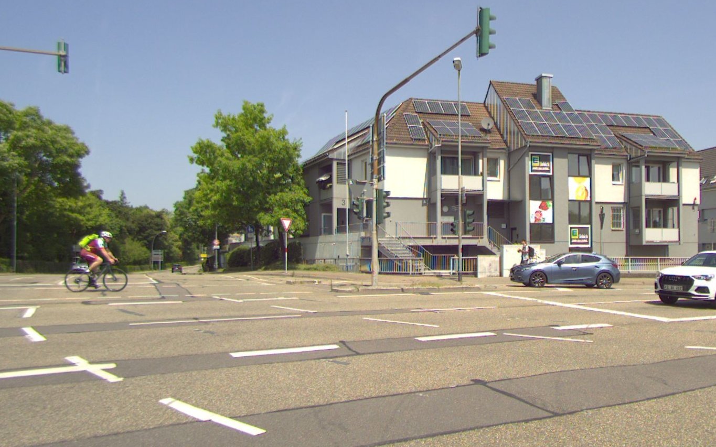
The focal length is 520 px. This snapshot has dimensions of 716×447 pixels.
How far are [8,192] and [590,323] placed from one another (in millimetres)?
57665

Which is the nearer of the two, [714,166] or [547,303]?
[547,303]

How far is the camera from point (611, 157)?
35555 millimetres

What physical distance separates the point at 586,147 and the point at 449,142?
9.21m

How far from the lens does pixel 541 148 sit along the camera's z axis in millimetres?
31993

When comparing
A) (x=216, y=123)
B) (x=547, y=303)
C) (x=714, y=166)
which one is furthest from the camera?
(x=714, y=166)

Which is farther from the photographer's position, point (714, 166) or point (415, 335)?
point (714, 166)

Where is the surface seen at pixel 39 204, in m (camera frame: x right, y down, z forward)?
(-37.05, -2.01, 64.44)

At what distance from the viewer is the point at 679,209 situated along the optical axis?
36.3 meters

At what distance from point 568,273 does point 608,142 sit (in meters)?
19.4

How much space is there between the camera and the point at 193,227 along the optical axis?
58.5 meters

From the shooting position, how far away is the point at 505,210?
33.8m

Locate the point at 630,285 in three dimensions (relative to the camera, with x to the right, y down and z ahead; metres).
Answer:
(10.73, 2.35, 19.33)

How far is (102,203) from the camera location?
82.0 meters

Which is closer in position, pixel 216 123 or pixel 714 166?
pixel 216 123

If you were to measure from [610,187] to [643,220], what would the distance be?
7.84 metres

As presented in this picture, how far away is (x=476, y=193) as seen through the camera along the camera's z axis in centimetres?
3287

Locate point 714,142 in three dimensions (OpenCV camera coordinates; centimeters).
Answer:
(3735, -821, 5119)

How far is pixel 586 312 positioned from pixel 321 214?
29154 millimetres

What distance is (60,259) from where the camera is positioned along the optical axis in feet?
213

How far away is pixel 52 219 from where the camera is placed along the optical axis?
62528mm

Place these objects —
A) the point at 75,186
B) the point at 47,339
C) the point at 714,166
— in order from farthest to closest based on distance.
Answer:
the point at 75,186 > the point at 714,166 > the point at 47,339

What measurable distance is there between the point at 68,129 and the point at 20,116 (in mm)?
8254
